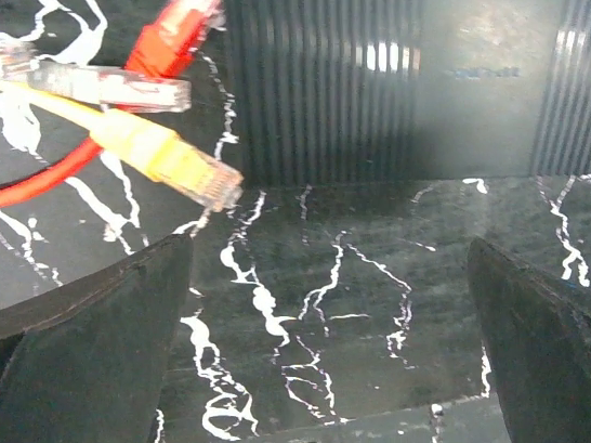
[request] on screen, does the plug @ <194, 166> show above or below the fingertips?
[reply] The plug @ <194, 166> appears above the fingertips in the shot.
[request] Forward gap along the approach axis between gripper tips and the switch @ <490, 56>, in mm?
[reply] Estimated 50 millimeters.
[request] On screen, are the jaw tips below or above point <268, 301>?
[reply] In the picture, the jaw tips are above point <268, 301>.
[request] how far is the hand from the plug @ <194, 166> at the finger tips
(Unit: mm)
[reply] Distance is 50 millimeters.
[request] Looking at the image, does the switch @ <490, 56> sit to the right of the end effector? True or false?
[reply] true
